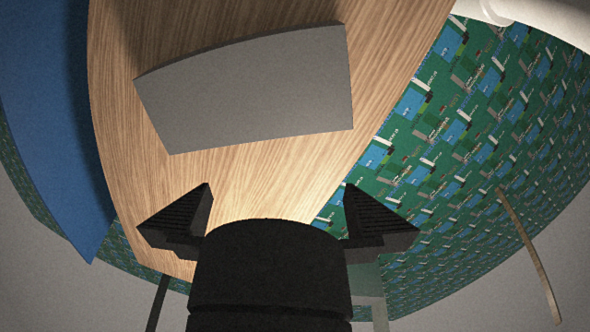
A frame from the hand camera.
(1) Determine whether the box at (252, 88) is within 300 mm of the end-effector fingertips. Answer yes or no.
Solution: yes
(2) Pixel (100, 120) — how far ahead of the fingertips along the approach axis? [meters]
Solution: approximately 0.207 m
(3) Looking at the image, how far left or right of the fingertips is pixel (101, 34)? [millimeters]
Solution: left 284 mm
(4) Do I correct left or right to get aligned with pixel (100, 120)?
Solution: left
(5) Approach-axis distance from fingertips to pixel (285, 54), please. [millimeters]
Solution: approximately 127 mm
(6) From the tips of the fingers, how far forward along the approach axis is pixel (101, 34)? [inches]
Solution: approximately 7.9 in
